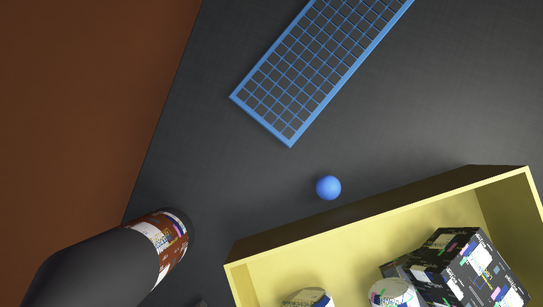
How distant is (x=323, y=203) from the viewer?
20.07 inches

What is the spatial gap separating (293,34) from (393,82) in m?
0.181

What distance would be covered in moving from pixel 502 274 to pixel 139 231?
1.543ft

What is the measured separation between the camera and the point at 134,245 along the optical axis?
0.323 meters

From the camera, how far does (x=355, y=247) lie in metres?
0.505

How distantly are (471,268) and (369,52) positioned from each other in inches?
13.46

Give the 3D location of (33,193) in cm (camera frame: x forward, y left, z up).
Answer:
(116.3, 88.7, -14.9)

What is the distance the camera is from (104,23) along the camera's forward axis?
1175 millimetres

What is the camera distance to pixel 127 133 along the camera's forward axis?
3.822 feet

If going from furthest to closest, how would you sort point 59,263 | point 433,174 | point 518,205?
point 433,174
point 518,205
point 59,263

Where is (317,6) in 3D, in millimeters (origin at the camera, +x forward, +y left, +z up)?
(500, -73, 237)

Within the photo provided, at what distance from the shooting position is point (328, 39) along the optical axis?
502mm

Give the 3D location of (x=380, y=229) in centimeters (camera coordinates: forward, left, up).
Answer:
(50.5, -17.6, -12.4)

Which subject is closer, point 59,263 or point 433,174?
point 59,263

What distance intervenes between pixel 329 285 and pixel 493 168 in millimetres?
296

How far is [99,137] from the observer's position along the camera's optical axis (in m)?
1.166

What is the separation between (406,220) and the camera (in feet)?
1.656

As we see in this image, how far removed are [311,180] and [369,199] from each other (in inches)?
3.75

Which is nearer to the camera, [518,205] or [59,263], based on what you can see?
[59,263]

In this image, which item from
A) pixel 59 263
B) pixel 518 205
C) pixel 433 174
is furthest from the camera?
pixel 433 174

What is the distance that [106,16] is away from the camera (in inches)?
46.29

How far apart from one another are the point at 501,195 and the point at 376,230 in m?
0.182

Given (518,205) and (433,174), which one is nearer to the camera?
(518,205)
